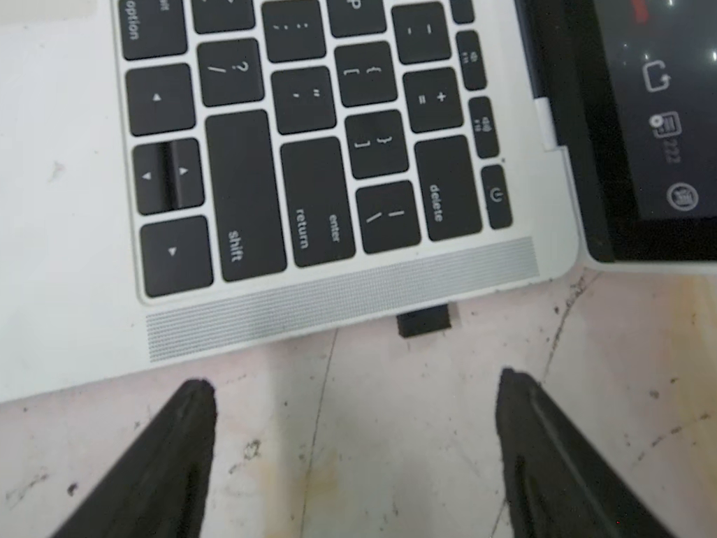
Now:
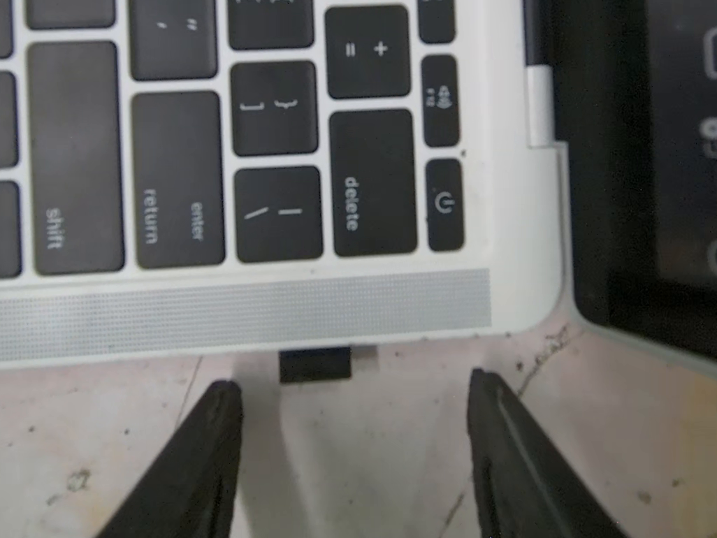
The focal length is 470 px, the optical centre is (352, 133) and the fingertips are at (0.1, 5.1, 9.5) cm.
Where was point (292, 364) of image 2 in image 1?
[410, 322]
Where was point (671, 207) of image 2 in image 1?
[640, 172]
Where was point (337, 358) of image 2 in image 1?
[440, 313]
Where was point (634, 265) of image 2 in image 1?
[624, 215]
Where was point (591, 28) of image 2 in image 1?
[570, 71]
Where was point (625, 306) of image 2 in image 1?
[622, 243]
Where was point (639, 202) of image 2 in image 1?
[620, 174]
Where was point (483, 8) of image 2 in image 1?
[502, 64]
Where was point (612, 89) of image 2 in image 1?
[591, 107]
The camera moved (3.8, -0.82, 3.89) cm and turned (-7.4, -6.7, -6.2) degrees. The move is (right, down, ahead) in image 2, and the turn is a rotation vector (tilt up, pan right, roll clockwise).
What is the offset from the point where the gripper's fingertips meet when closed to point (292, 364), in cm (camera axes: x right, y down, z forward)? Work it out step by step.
Match in image 1: (410, 322)
Lens distortion: small
Without the rotation = (410, 322) rotated by (7.4, 6.7, 6.2) degrees = (446, 265)
Parallax in x = 446 - 292 = 154 px
Pixels from centre = 446 - 352 = 94 px
Depth = (focal length * move right - pixels from centre * move ahead) / parallax = (470 * 3.8 - 94 * 3.89) / 154 = (1786 - 365.66) / 154 = 1420.34 / 154 = 9.2 cm
Right of the camera: about -1.2 cm
Down from the camera: about 4.2 cm
From the fingertips = (right, down, depth) - fingertips = (-1.2, 4.2, 9.2) - (0.1, 5.1, 9.5) = (-1.3, -0.9, -0.3) cm
Is that point where the fingertips would close? yes
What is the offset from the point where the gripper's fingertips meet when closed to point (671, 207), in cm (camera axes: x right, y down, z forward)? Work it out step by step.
Match in image 1: (640, 172)
Lens distortion: small
Without the rotation = (640, 172) rotated by (7.4, 6.7, 6.2) degrees = (716, 148)
Parallax in y = 148 - 207 = -59 px
Pixels from centre = 148 - 133 = 15 px
Depth = (focal length * move down - pixels from centre * move ahead) / parallax = (470 * (-0.82) - 15 * 3.89) / (-59) = (-385.4 - 58.35) / (-59) = -443.75 / (-59) = 7.5 cm
Right of the camera = (x - centre x) * depth / focal length = (671 - 352) * 7.5 / 470 = 5.1 cm
Down from the camera = (y - centre y) * depth / focal length = (207 - 133) * 7.5 / 470 = 1.2 cm
From the fingertips = (right, down, depth) - fingertips = (5.1, 1.2, 7.5) - (0.1, 5.1, 9.5) = (5.0, -3.9, -2.0) cm
Is that point where the fingertips would close? no
